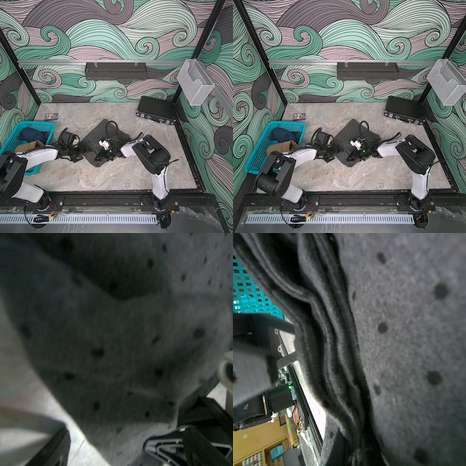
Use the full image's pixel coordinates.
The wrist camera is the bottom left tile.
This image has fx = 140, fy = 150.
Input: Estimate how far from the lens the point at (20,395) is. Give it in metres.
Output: ~0.073 metres
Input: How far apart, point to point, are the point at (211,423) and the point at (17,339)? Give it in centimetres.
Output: ~19.0 centimetres
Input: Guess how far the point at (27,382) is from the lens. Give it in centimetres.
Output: ~7.3 centimetres
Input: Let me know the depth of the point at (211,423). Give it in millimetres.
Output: ~145 millimetres
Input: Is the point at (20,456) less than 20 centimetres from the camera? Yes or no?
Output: Yes
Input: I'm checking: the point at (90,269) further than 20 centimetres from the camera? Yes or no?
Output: No
